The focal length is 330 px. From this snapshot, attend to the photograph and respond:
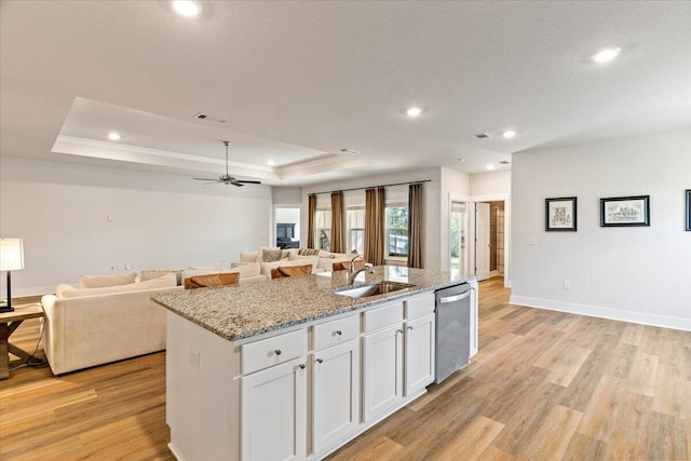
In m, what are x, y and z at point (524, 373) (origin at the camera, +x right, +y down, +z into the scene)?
(1.68, 1.34, 3.13)

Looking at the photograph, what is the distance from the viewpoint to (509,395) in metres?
2.72

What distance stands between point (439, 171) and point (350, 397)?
5.83 metres

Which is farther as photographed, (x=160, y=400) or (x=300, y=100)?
(x=300, y=100)

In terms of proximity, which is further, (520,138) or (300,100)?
(520,138)

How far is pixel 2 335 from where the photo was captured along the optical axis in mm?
3006

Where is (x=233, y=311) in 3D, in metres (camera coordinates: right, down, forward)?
(-0.63, 0.46, 1.89)

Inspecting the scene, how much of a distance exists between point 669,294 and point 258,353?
551cm

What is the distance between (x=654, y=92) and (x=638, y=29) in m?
1.45

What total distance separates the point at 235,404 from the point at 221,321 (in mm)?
392

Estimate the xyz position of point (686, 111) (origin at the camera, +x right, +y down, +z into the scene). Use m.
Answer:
(3.76, -1.31, 3.68)

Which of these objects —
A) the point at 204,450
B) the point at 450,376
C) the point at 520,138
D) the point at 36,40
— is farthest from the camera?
the point at 520,138

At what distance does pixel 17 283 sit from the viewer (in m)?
6.03

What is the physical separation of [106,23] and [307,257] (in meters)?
4.70

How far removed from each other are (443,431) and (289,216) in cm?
986

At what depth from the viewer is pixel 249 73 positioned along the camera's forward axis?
2748 mm

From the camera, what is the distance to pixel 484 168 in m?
7.35

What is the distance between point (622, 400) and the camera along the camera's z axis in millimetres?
2643

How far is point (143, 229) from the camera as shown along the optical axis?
7.52m

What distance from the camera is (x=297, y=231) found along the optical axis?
11.4m

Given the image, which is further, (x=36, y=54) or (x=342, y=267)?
(x=342, y=267)

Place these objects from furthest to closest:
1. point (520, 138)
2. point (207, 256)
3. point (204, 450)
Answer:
1. point (207, 256)
2. point (520, 138)
3. point (204, 450)

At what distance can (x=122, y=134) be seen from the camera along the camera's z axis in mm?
5324
